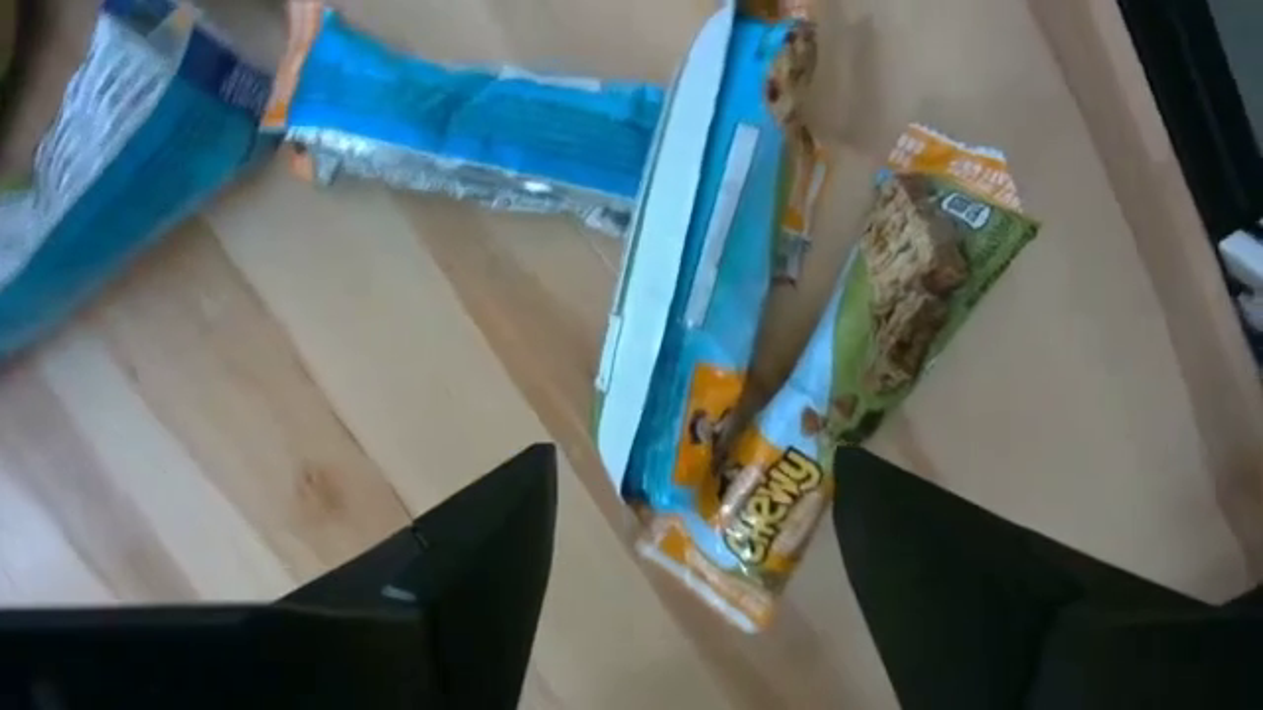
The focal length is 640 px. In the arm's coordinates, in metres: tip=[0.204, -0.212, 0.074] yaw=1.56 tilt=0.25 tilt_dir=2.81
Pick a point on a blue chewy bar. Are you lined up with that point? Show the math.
Blue chewy bar: pixel (703, 395)
Going straight down, the gripper lands at: (664, 418)
Gap right in the image: about 0.010 m
Gap up in the image: about 0.006 m
Image right, in the arm's axes = (cos(yaw), sin(yaw)) = (cos(1.56), sin(1.56)) = (0.011, 1.000)
Image up, in the arm's axes = (-sin(yaw), cos(yaw)) = (-1.000, 0.011)
Move = gap right * image right + gap up * image up = 0.010 * (0.011, 1.000) + 0.006 * (-1.000, 0.011) = (-0.006, 0.010) m
New position = tip + move = (0.204, -0.212) + (-0.006, 0.010) = (0.198, -0.202) m
Length of the move = sqrt((-0.006)^2 + 0.010^2) = 0.012 m
Lined up (within 0.02 m)? 0.012 < 0.02, so yes
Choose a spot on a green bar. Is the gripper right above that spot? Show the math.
Green bar: pixel (918, 296)
Going straight down, the gripper lands at: (664, 418)
Gap right in the image: about 0.063 m
Gap up in the image: about 0.030 m
Image right, in the arm's axes = (cos(yaw), sin(yaw)) = (cos(1.56), sin(1.56)) = (0.011, 1.000)
Image up, in the arm's axes = (-sin(yaw), cos(yaw)) = (-1.000, 0.011)
Move = gap right * image right + gap up * image up = 0.063 * (0.011, 1.000) + 0.030 * (-1.000, 0.011) = (-0.029, 0.063) m
New position = tip + move = (0.204, -0.212) + (-0.029, 0.063) = (0.175, -0.149) m
Length of the move = sqrt((-0.029)^2 + 0.063^2) = 0.069 m
Lined up (within 0.02 m)? 0.069 >= 0.02, so no
